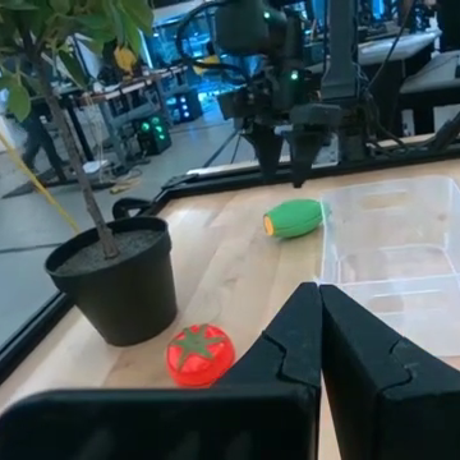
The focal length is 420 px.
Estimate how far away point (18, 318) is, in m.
2.19
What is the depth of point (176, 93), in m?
5.13
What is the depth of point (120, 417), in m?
0.04
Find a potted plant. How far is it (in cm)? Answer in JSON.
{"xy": [109, 268], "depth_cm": 36.1}
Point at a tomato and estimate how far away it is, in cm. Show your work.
Position in the image: (199, 346)
Edges: (174, 380), (223, 331)
Size in pixels = √((223 − 174)² + (380 − 331)²) = 69 px
Physical size ≈ 5.3 cm
Distance from the camera = focal length × physical size ÷ size in pixels = 420 × 5.3 ÷ 69 = 32.3 cm
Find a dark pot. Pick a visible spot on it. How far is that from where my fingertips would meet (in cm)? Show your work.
Where the fingertips would meet: at (322, 306), depth ≈ 11.0 cm
Dark pot: at (123, 294), depth ≈ 37.9 cm
Forward = object depth − fingertip depth = 37.9 − 11.0 = 26.9 cm
Right of the fingertips ≈ -15.8 cm
Down from the fingertips ≈ 3.6 cm
Total distance = √(forward² + right² + down²) = √(26.9² + (-15.8)² + 3.6²) = 31.4 cm
